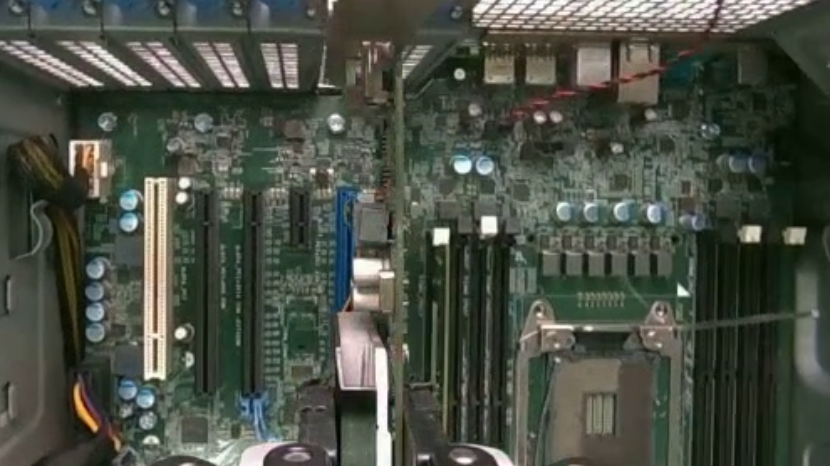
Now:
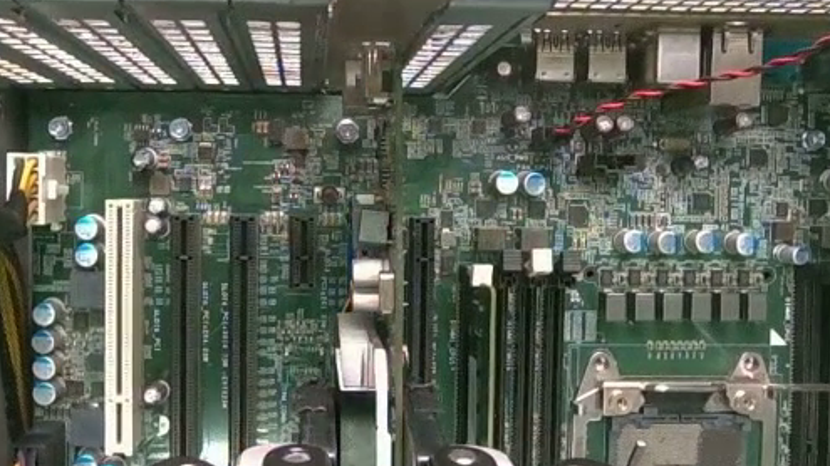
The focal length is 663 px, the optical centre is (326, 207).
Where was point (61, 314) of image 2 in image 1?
[108, 270]
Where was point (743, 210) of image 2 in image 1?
[655, 187]
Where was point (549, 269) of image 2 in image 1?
[494, 231]
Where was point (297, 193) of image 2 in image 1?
[296, 173]
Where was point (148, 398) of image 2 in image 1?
[177, 336]
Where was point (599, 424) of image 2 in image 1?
[539, 360]
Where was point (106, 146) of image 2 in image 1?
[144, 136]
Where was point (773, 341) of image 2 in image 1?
[679, 292]
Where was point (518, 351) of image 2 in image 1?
[473, 300]
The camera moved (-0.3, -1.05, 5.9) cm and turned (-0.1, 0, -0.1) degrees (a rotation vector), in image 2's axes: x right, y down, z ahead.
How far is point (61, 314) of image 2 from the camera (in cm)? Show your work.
Same point in image 1: (108, 270)
Lens distortion: small
Corrected for the turn = (108, 270) rotated by (0.1, 0, 0.1) degrees = (108, 268)
Disparity in x = 108 - 61 = 47 px
Pixels from centre = 108 - 326 = -218 px
Depth = (focal length * move right - pixels from centre * move ahead) / disparity = (663 * (-0.3) - (-218) * 5.9) / 47 = (-198.9 - (-1286.2)) / 47 = 1087.3 / 47 = 23.1 cm
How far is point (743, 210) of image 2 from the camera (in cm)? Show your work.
Same point in image 1: (655, 187)
Lens distortion: small
Corrected for the turn = (655, 187) rotated by (0.1, 0, 0.1) degrees = (655, 186)
Disparity in x = 655 - 743 = -88 px
Pixels from centre = 655 - 326 = 329 px
Depth = (focal length * move right - pixels from centre * move ahead) / disparity = (663 * (-0.3) - 329 * 5.9) / (-88) = (-198.9 - 1941.1) / (-88) = -2140 / (-88) = 24.3 cm
